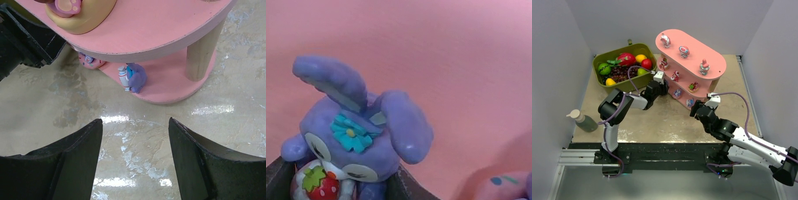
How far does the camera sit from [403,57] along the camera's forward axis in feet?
0.641

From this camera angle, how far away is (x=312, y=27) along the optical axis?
0.183 m

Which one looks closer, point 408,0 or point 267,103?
point 267,103

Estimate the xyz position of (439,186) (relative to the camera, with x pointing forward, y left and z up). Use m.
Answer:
(0.173, -0.020, -0.043)

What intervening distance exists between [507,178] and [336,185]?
3.37 inches

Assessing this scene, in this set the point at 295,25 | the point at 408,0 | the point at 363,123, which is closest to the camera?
the point at 363,123

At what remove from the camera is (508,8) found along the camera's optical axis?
239mm

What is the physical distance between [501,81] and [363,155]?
130 millimetres

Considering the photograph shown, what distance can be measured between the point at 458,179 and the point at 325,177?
0.267ft

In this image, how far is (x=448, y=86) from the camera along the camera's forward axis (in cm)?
19.8

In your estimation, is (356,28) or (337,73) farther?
(356,28)

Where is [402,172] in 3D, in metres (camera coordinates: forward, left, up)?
(0.122, -0.001, -0.026)

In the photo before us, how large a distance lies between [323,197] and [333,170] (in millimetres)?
12

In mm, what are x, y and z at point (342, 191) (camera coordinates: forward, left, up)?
(124, 21, -34)

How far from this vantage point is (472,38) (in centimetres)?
21.8

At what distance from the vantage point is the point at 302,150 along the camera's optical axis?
126mm

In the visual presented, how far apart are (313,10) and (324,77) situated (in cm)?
11.8

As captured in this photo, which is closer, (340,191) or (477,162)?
(340,191)

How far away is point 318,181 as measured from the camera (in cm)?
11.9

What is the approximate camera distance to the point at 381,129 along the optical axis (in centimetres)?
10.5

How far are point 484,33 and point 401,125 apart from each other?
0.525 ft

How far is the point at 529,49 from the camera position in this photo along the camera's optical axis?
23.0 centimetres

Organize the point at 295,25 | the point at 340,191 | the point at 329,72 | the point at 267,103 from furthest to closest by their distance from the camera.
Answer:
the point at 295,25 → the point at 267,103 → the point at 340,191 → the point at 329,72
